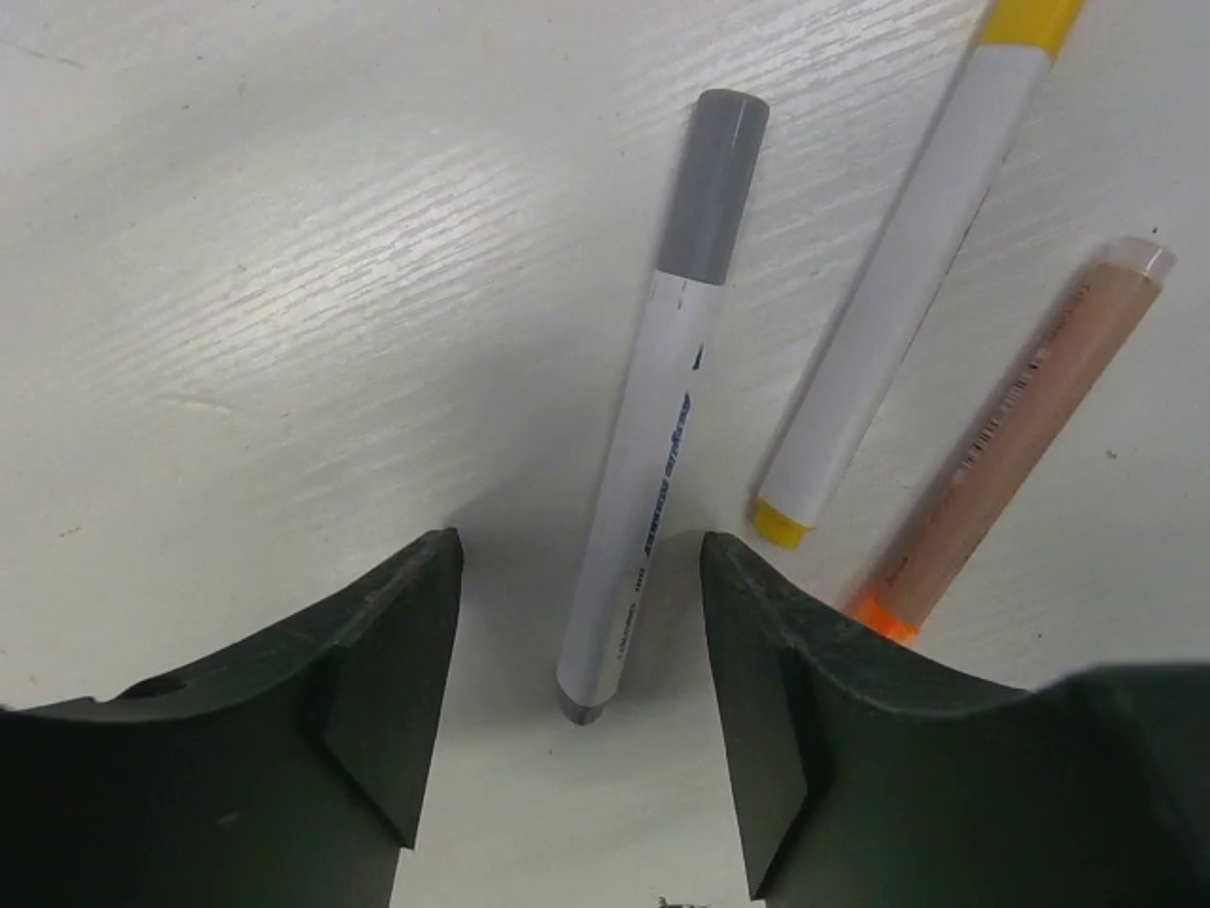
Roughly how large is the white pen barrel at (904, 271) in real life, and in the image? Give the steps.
Physical size ≈ 8.6 cm
Opposite edges: (784, 512), (1018, 45)
Size in pixels = √((1018 − 784)² + (512 − 45)²) = 522 px
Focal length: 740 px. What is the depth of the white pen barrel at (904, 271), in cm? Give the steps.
Depth = focal length × physical size ÷ size in pixels = 740 × 8.6 ÷ 522 = 12.2 cm
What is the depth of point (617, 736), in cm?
16.3
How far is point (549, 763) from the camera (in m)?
0.165
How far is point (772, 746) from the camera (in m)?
0.082
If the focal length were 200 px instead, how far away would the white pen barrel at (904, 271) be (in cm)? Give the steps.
Depth = focal length × physical size ÷ size in pixels = 200 × 8.6 ÷ 522 = 3.3 cm
